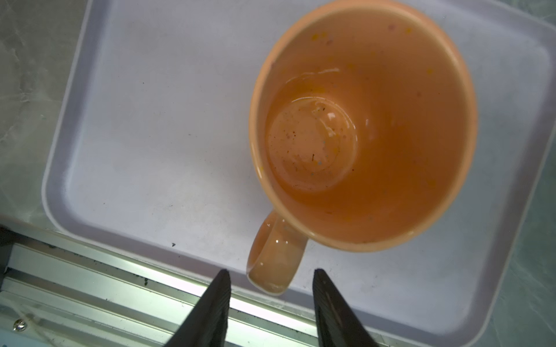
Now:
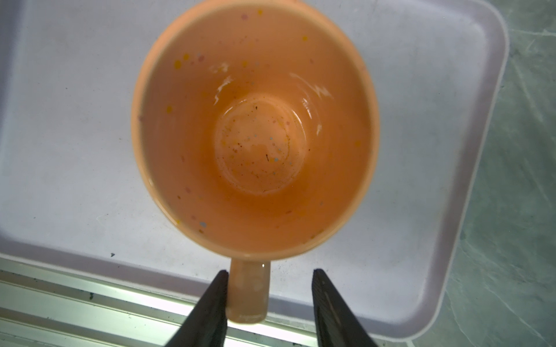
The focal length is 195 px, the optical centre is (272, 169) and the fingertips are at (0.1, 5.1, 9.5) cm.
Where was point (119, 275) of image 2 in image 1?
[179, 265]
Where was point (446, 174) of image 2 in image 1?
[500, 192]
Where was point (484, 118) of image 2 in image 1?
[545, 142]
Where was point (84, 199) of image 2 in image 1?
[152, 189]
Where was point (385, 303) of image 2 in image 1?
[430, 314]
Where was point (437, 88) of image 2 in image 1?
[497, 107]
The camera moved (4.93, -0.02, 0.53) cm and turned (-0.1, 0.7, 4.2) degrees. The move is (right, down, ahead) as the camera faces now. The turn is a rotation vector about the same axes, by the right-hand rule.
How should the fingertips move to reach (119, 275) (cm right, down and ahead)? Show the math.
Match in image 1: (179, 265)
Lens distortion: small
Without the rotation = (179, 265) rotated by (0.1, -0.7, -4.2) degrees = (183, 272)
Parallax in x = 183 - 119 = 64 px
Pixels from centre = 183 - 272 = -89 px
Depth = (focal length * move right - pixels from centre * move ahead) / parallax = (195 * 4.93 - (-89) * 0.53) / 64 = (961.35 - (-47.17)) / 64 = 1008.52 / 64 = 15.8 cm
Right of the camera: about -12.4 cm
Down from the camera: about 8.1 cm
From the fingertips = (right, down, depth) - fingertips = (-12.4, 8.1, 15.8) - (0.1, 5.1, 9.5) = (-12.5, 3.0, 6.3) cm
Is that point where the fingertips would close? no
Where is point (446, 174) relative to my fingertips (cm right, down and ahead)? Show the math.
Match in image 1: (500, 192)
Lens distortion: small
Without the rotation = (500, 192) rotated by (0.1, -0.7, -4.2) degrees = (495, 175)
Parallax in x = 495 - 446 = 49 px
Pixels from centre = 495 - 272 = 223 px
Depth = (focal length * move right - pixels from centre * move ahead) / parallax = (195 * 4.93 - 223 * 0.53) / 49 = (961.35 - 118.19) / 49 = 843.16 / 49 = 17.2 cm
Right of the camera = (x - centre x) * depth / focal length = (446 - 272) * 17.2 / 195 = 15.3 cm
Down from the camera = (y - centre y) * depth / focal length = (174 - 169) * 17.2 / 195 = 0.4 cm
From the fingertips = (right, down, depth) - fingertips = (15.3, 0.4, 17.2) - (0.1, 5.1, 9.5) = (15.2, -4.7, 7.7) cm
Is that point where the fingertips would close? no
